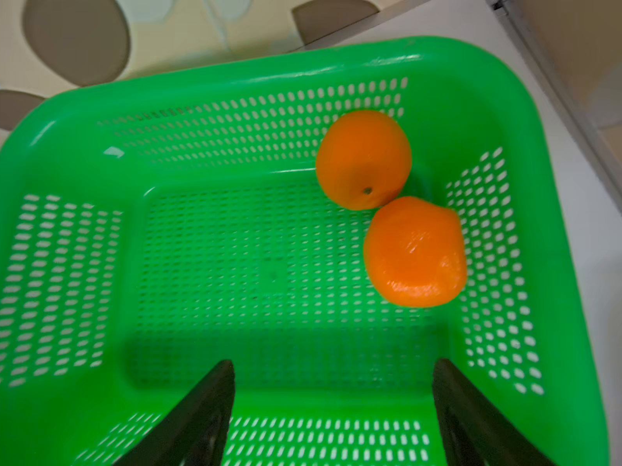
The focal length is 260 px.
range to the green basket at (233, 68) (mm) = 189
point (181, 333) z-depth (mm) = 260
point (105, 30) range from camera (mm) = 253
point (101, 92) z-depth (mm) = 213
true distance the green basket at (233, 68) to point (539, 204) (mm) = 209
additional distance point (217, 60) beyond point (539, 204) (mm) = 176
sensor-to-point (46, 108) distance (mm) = 223
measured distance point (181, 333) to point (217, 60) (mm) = 279
